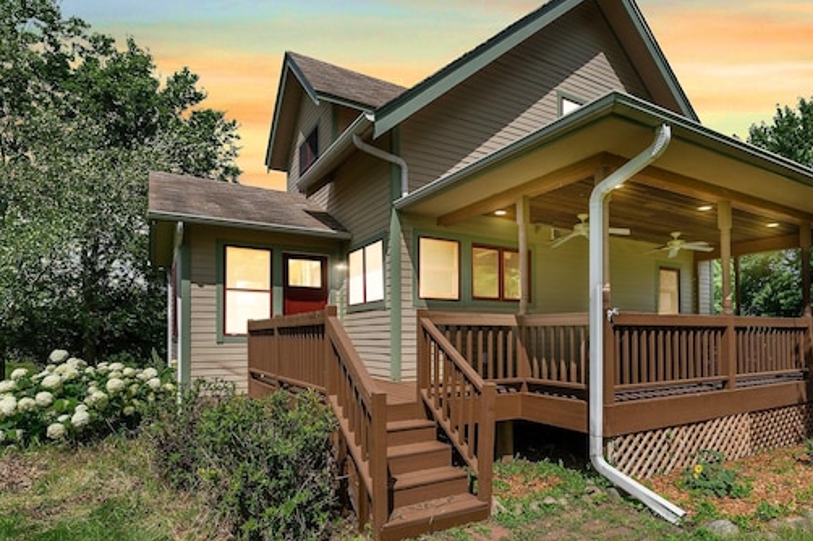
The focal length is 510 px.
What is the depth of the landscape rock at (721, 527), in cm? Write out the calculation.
Edges: (703, 528), (739, 528)
Real size ~ 30.7 cm
Size in pixels = 739 - 703 = 36 px
Depth = focal length * real size / size in pixels = 510 * 30.7 / 36 = 434.9 cm
